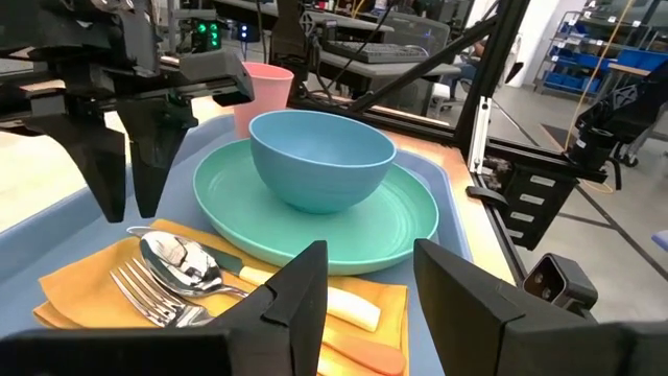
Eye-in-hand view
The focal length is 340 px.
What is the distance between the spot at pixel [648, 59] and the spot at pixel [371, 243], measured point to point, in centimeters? About 555.1 centimeters, straight-line.
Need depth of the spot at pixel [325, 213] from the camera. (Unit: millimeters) Roughly 340 millimeters.
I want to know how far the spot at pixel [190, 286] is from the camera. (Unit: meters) Roughly 0.239 meters.
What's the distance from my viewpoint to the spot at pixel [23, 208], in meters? About 0.295 meters from the camera.
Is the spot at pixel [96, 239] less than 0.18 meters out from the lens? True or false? false
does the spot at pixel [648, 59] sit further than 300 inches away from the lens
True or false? false
